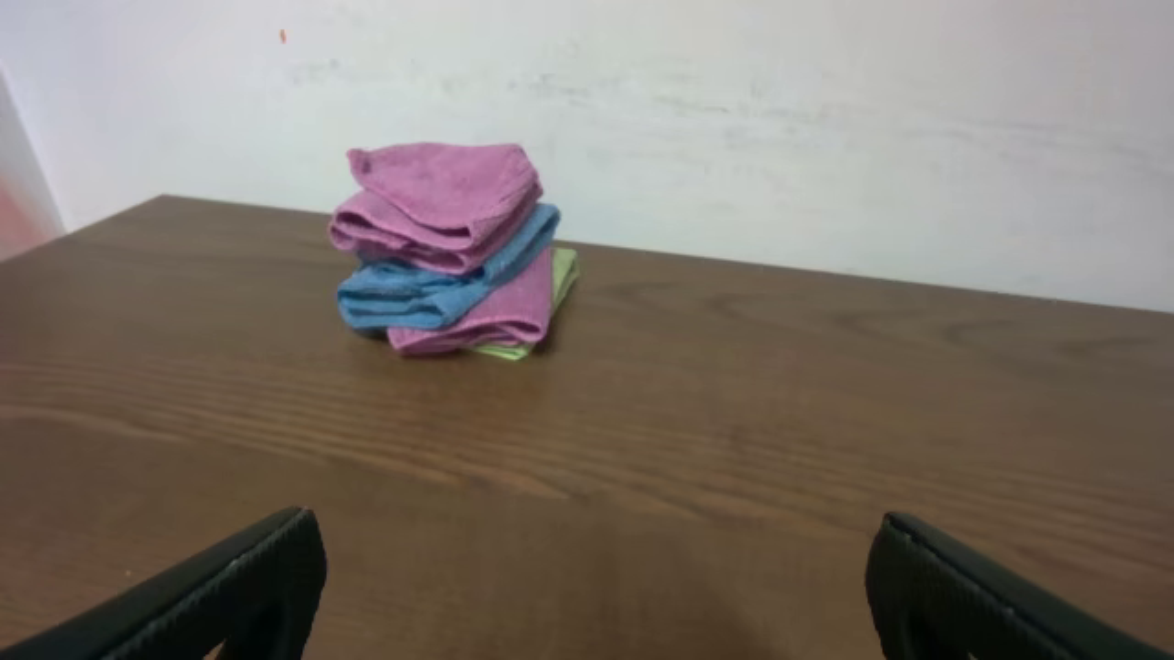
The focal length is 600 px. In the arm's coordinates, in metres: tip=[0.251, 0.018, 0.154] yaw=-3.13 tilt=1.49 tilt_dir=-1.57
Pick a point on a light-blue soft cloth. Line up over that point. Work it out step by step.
Light-blue soft cloth: at (397, 294)
Where the gripper would land: below the picture
Error right in the picture: about -0.123 m
Error up in the picture: about 0.295 m
Picture right, in the arm's axes = (cos(yaw), sin(yaw)) = (cos(-3.13), sin(-3.13)) = (-1.000, -0.012)
Picture up, in the arm's axes = (-sin(yaw), cos(yaw)) = (0.012, -1.000)
Move = error right * picture right + error up * picture up = -0.123 * (-1.000, -0.012) + 0.295 * (0.012, -1.000) = (0.127, -0.294) m
Target = tip + move = (0.251, 0.018) + (0.127, -0.294) = (0.378, -0.276) m
Distance to move = sqrt(0.127^2 + (-0.294)^2) = 0.320 m
Lined up to begin with (within 0.02 m)? 0.320 >= 0.02, so no
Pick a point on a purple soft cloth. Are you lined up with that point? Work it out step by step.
Purple soft cloth: at (443, 204)
Where the gripper would land: below the picture
Error right in the picture: about -0.094 m
Error up in the picture: about 0.323 m
Picture right, in the arm's axes = (cos(yaw), sin(yaw)) = (cos(-3.13), sin(-3.13)) = (-1.000, -0.012)
Picture up, in the arm's axes = (-sin(yaw), cos(yaw)) = (0.012, -1.000)
Move = error right * picture right + error up * picture up = -0.094 * (-1.000, -0.012) + 0.323 * (0.012, -1.000) = (0.098, -0.322) m
Target = tip + move = (0.251, 0.018) + (0.098, -0.322) = (0.349, -0.304) m
Distance to move = sqrt(0.098^2 + (-0.322)^2) = 0.337 m
Lined up (within 0.02 m)? 0.337 >= 0.02, so no
